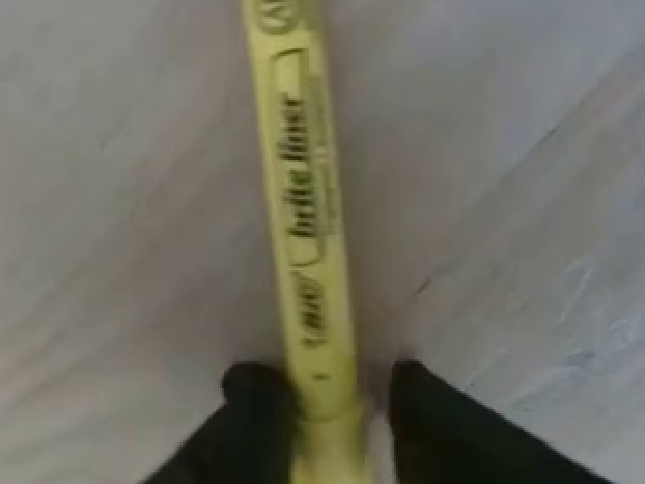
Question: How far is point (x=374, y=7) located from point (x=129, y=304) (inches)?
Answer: 2 in

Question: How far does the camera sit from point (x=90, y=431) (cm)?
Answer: 10 cm

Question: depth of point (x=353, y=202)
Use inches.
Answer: 3 in

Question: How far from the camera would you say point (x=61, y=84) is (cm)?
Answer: 8 cm

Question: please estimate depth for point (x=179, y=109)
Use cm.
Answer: 8 cm

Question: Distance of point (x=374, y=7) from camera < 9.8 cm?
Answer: yes

